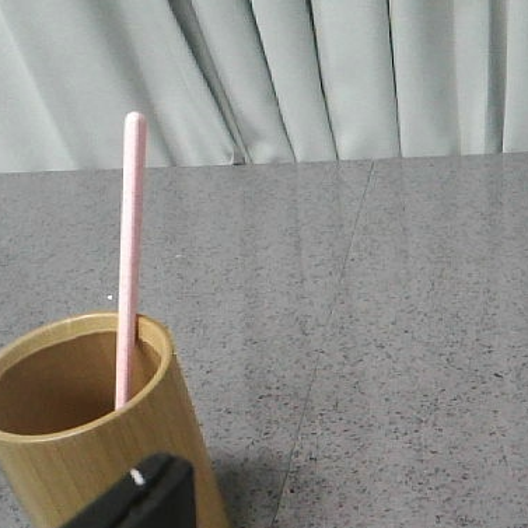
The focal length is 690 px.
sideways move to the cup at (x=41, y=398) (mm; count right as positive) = -151
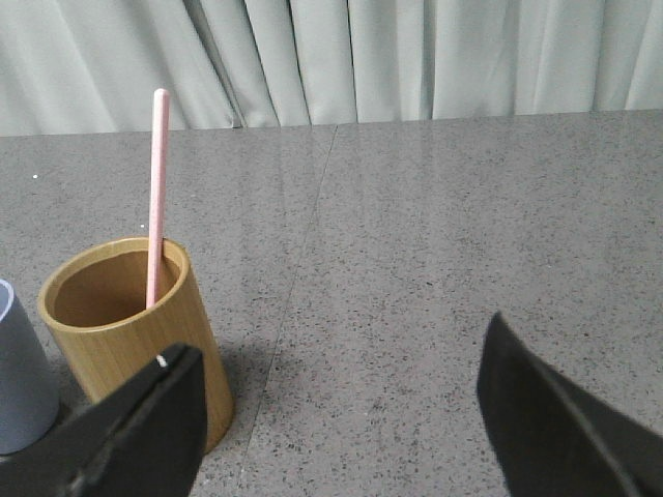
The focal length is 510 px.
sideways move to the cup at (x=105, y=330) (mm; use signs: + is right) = -115
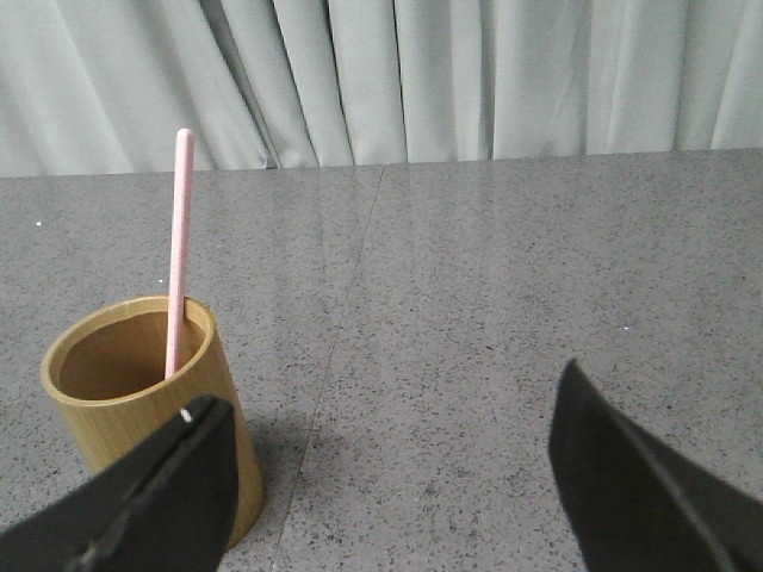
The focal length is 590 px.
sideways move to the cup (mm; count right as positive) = -112
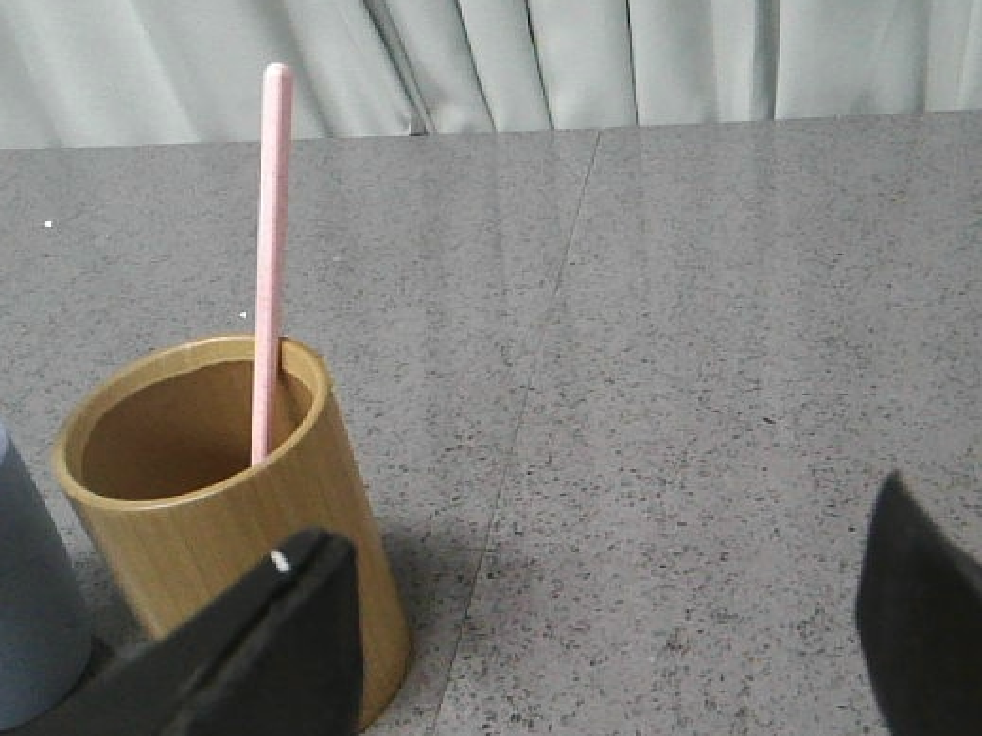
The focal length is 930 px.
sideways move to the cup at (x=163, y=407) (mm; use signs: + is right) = -147
